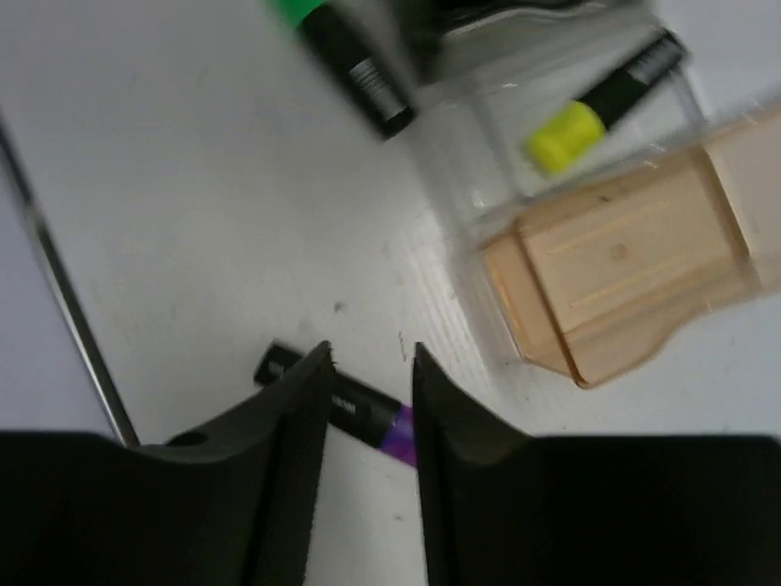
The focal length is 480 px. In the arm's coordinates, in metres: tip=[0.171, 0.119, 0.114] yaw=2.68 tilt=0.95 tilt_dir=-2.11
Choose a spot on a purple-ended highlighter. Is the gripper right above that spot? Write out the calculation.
Purple-ended highlighter: at (378, 420)
Where the gripper would land: (355, 341)
Offset right in the image ≈ 0.011 m
Offset up in the image ≈ -0.038 m
Image right, in the arm's axes = (cos(yaw), sin(yaw)) = (cos(2.68), sin(2.68)) = (-0.895, 0.445)
Image up, in the arm's axes = (-sin(yaw), cos(yaw)) = (-0.445, -0.895)
Move = offset right × image right + offset up × image up = 0.011 × (-0.895, 0.445) + (-0.038) × (-0.445, -0.895) = (0.007, 0.039) m
Goal = tip + move = (0.171, 0.119) + (0.007, 0.039) = (0.178, 0.158) m
Length of the move = √(0.007² + 0.039²) = 0.040 m
Lined up (within 0.02 m)? 0.040 ≥ 0.02, so no
